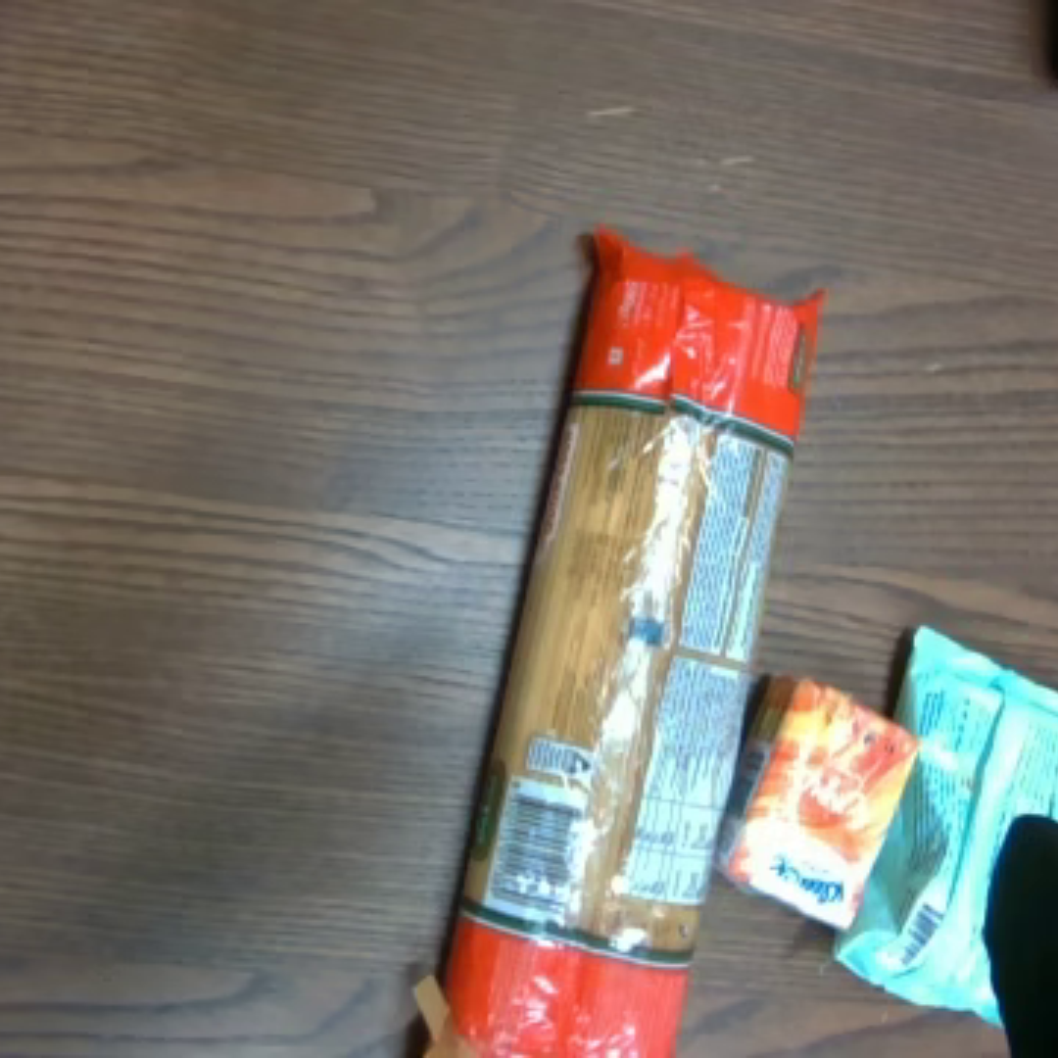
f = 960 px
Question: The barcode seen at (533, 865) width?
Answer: Around 2.4 cm.

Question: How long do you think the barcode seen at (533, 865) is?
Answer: Around 3.7 cm.

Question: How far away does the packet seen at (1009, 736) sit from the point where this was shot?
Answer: Around 34.9 cm.

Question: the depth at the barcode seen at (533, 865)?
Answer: Around 31.6 cm.

